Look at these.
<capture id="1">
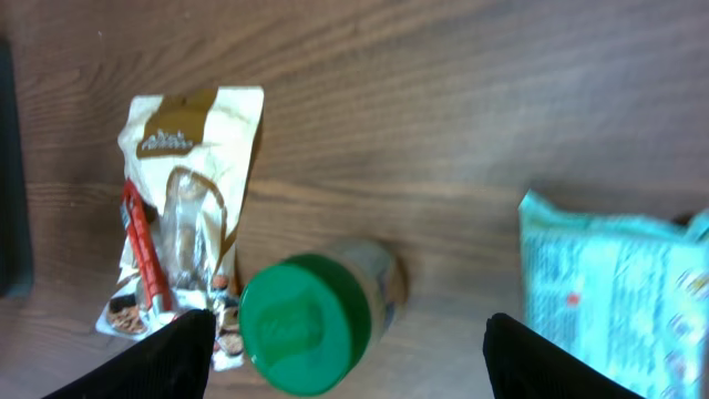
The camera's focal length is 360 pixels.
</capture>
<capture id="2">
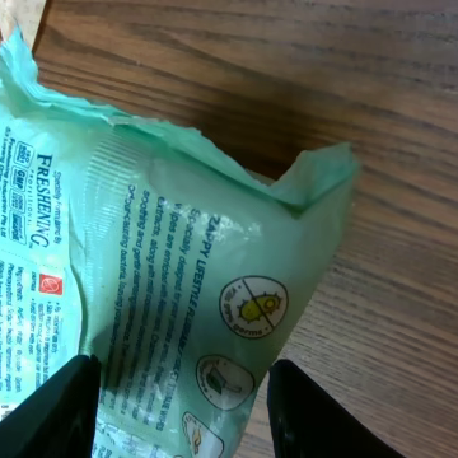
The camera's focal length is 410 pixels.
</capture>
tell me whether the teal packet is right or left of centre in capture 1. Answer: Right
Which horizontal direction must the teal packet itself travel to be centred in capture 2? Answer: Right
